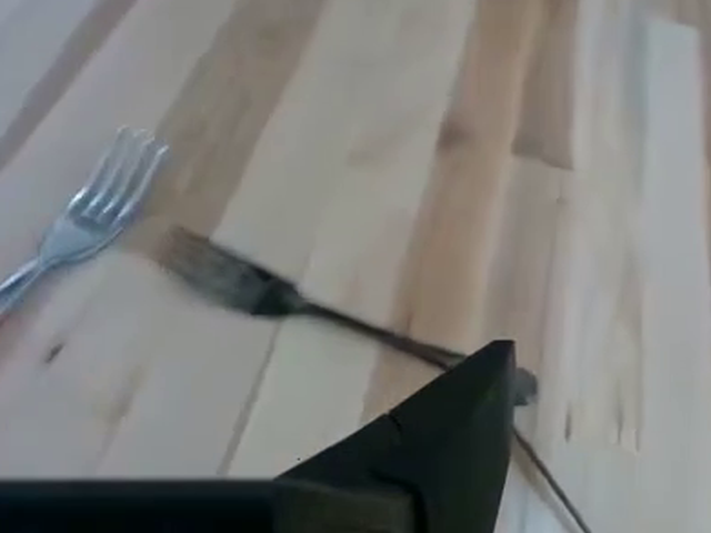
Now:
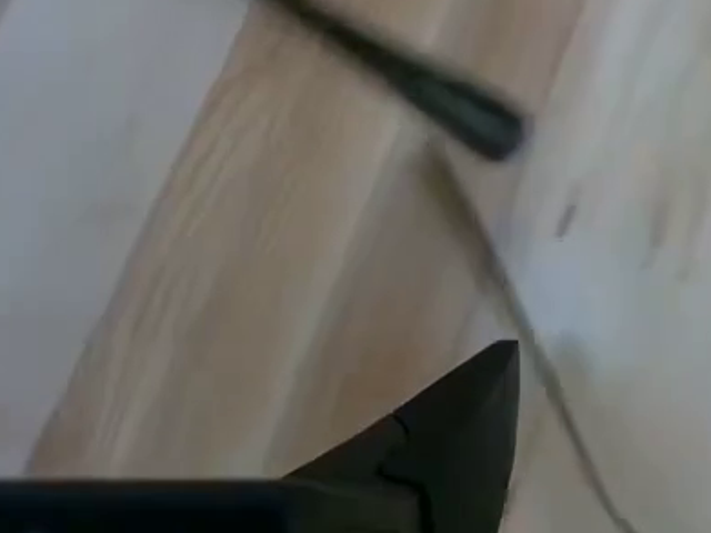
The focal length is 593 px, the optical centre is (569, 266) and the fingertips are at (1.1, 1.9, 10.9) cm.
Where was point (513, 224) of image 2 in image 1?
[539, 437]
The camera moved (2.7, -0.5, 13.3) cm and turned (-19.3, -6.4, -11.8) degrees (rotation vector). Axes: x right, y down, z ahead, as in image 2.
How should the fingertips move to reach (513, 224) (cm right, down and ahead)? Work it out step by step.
Same point in image 1: (539, 437)
Lens distortion: small
With the camera's turn undone = (539, 437) rotated by (19.3, 6.4, 11.8) degrees = (592, 231)
Shift in x = 592 − 513 = 79 px
Pixels from centre = 592 − 569 = 23 px
Depth = (focal length × move right − pixels from centre × move ahead) ÷ shift = (593 × 2.7 − 23 × 13.3) ÷ 79 = (1601.1 − 305.9) ÷ 79 = 1295.2 ÷ 79 = 16.4 cm
Right of the camera = (x − centre x) × depth ÷ focal length = (513 − 569) × 16.4 ÷ 593 = -1.5 cm
Down from the camera = (y − centre y) × depth ÷ focal length = (224 − 266) × 16.4 ÷ 593 = -1.2 cm
Offset = (right, down, depth) − fingertips = (-1.5, -1.2, 16.4) − (1.1, 1.9, 10.9) = (-2.6, -3.1, 5.5) cm
Would closing now pinch that exact spot? no
